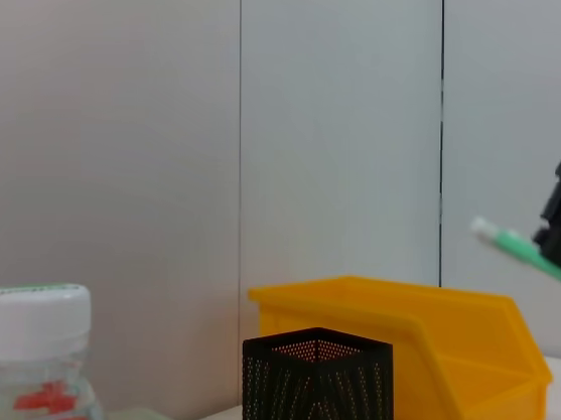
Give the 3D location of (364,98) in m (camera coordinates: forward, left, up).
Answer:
(0.766, -0.104, 0.140)

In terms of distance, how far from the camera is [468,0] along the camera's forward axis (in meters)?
0.87

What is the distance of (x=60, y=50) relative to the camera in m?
0.47

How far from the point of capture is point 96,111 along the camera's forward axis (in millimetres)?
496

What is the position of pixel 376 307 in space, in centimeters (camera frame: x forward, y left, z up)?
(61.0, -9.4, -9.7)

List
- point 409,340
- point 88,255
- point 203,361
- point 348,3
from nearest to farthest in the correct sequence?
point 409,340 → point 88,255 → point 203,361 → point 348,3

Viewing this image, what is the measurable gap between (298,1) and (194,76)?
0.18 metres

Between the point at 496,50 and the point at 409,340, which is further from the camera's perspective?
the point at 496,50

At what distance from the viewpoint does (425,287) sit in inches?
22.65

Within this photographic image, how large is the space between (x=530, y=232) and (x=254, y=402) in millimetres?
565

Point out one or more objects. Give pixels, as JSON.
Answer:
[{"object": "knife", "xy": [533, 256]}]

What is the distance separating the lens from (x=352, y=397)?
372 mm

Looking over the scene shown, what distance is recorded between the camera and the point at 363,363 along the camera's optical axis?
0.38m

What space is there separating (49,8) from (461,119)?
0.60 meters

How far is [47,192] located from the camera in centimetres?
46.9

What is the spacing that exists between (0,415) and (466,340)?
44.1 centimetres

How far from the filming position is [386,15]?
0.79 metres

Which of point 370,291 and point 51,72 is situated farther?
point 370,291
